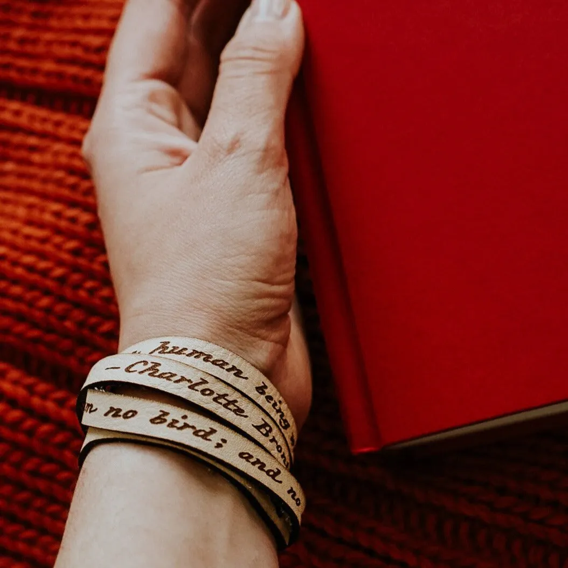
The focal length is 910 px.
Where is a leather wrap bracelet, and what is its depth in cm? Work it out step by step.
Pixel: (201, 418)
Opposite edges: (98, 362), (303, 493)
Size in pixels = sqrt((303 - 98)^2 + (493 - 362)^2) = 243 px
True size ≈ 7.3 cm
Depth = focal length * true size / size in pixels = 910 * 7.3 / 243 = 27.3 cm
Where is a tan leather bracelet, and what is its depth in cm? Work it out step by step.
Pixel: (195, 440)
Opposite edges: (87, 394), (302, 491)
Size in pixels = sqrt((302 - 87)^2 + (491 - 394)^2) = 236 px
True size ≈ 7.0 cm
Depth = focal length * true size / size in pixels = 910 * 7.0 / 236 = 27.0 cm
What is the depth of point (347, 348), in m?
0.303
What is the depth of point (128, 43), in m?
0.341
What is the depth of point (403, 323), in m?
0.290
